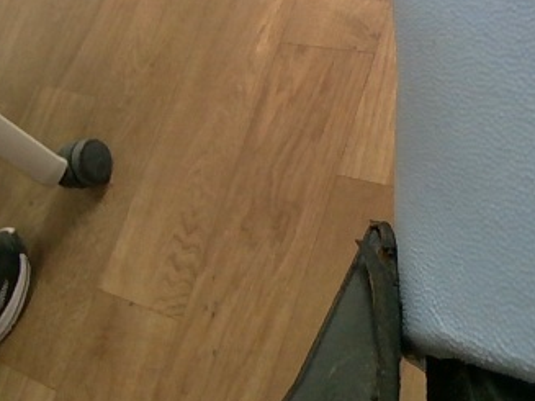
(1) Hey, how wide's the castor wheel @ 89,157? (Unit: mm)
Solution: ~48 millimetres.
